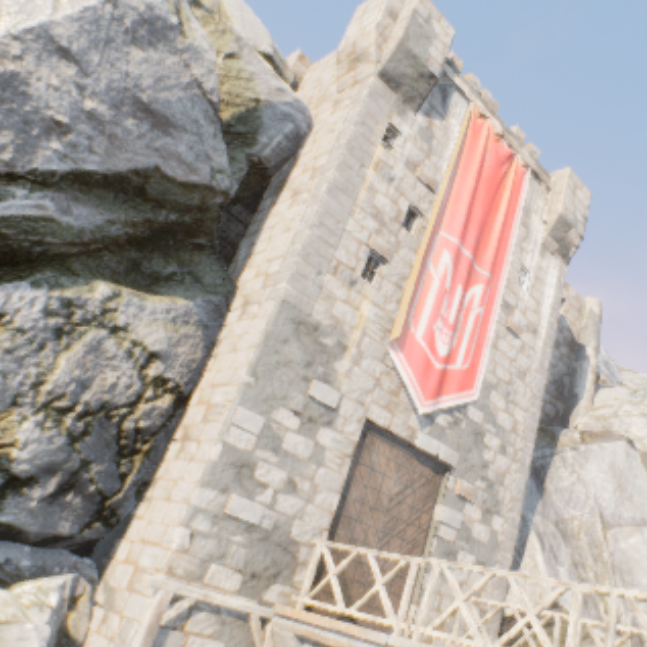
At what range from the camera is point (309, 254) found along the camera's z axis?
14.1 meters

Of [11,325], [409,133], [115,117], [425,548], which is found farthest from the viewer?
[409,133]

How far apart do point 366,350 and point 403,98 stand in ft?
21.7

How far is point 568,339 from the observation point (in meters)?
25.1

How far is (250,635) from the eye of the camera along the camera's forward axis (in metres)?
12.3

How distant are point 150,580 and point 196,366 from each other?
435 cm

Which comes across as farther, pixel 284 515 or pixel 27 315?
pixel 284 515

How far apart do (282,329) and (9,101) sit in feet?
19.1

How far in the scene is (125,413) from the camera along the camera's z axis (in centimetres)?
1299

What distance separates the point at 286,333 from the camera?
1353cm

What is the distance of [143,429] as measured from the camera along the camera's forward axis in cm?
1328

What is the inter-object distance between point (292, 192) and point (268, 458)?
638 cm

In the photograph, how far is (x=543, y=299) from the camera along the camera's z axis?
1921 cm

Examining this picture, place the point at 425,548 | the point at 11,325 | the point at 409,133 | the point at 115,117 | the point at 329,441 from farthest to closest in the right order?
the point at 409,133
the point at 425,548
the point at 329,441
the point at 115,117
the point at 11,325

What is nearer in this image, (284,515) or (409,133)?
(284,515)

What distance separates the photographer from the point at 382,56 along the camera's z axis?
1617cm

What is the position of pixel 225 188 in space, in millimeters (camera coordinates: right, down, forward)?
(-1972, -2937, 14715)

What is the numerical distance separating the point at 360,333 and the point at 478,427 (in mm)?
4513

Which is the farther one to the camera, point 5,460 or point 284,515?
point 284,515

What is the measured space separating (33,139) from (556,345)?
19392 millimetres

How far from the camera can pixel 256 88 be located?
1640 centimetres

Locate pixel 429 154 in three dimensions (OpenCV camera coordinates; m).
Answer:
(2.85, -4.47, 16.80)

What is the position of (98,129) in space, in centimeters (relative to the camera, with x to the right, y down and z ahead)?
(-370, -336, 1211)
